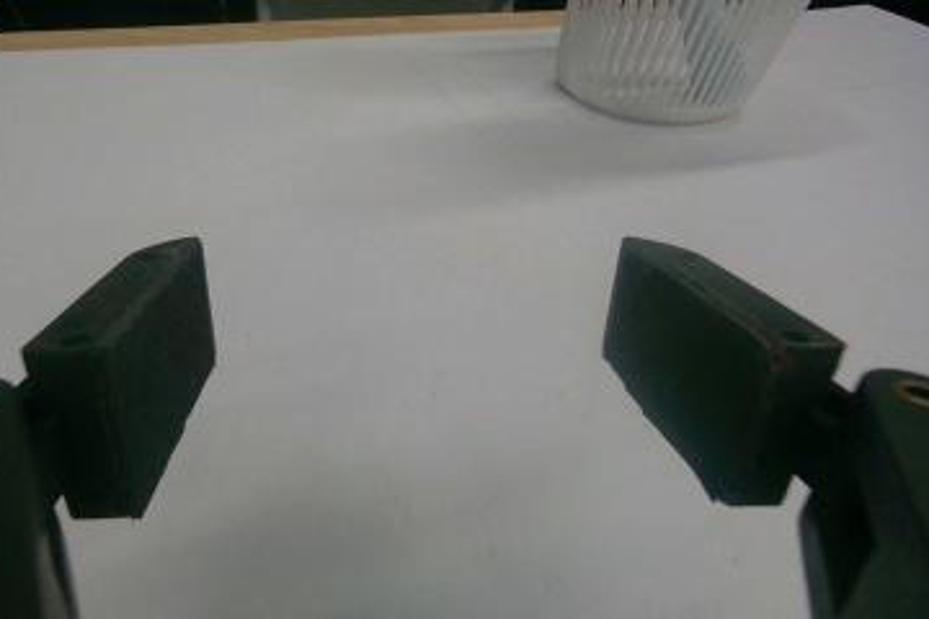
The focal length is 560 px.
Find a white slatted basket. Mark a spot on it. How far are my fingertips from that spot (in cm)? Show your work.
Where the fingertips would meet: pixel (409, 285), depth ≈ 10.8 cm
White slatted basket: pixel (677, 58), depth ≈ 30.4 cm
Ahead = object depth − fingertip depth = 30.4 − 10.8 = 19.6 cm
Right of the fingertips ≈ 15.5 cm
Down from the fingertips ≈ -13.3 cm
Total distance = √(ahead² + right² + down²) = √(19.6² + 15.5² + (-13.3)²) = 28.3 cm
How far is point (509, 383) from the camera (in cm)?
18.2
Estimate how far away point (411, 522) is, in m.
0.15
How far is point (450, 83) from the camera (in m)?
0.35
